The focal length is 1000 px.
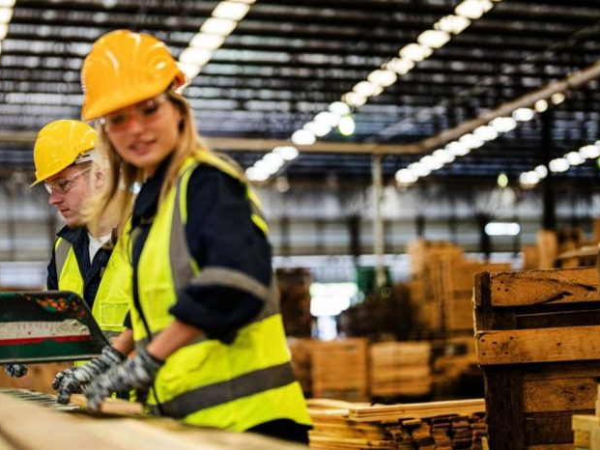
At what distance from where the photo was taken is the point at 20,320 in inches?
148

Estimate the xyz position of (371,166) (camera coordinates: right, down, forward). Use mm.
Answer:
(2292, -1875, 32279)

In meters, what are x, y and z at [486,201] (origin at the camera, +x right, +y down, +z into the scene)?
(6.54, -0.83, 35.41)

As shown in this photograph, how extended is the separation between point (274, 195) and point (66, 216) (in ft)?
91.7

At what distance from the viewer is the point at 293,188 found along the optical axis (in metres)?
33.1

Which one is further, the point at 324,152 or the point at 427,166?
the point at 427,166

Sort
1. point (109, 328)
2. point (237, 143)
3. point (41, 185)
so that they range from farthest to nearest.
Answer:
point (41, 185), point (237, 143), point (109, 328)

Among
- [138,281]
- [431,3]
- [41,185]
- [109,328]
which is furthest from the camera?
[41,185]

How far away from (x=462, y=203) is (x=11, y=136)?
1923 cm

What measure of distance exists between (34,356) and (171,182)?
1.10m

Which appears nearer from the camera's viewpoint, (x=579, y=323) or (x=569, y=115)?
(x=579, y=323)

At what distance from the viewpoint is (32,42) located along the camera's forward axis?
1810 centimetres

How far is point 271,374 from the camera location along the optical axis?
2995 millimetres

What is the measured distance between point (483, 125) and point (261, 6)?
7.41 meters

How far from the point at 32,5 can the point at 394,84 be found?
28.8ft

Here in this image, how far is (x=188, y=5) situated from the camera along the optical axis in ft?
54.0

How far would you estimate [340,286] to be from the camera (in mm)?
34478

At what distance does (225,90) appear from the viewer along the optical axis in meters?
21.7

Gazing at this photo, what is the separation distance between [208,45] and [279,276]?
453 centimetres

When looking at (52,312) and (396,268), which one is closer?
(52,312)

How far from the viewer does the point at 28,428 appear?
2169mm

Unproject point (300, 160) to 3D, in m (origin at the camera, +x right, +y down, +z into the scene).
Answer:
(0.03, -1.98, 30.90)

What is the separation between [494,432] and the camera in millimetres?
4862
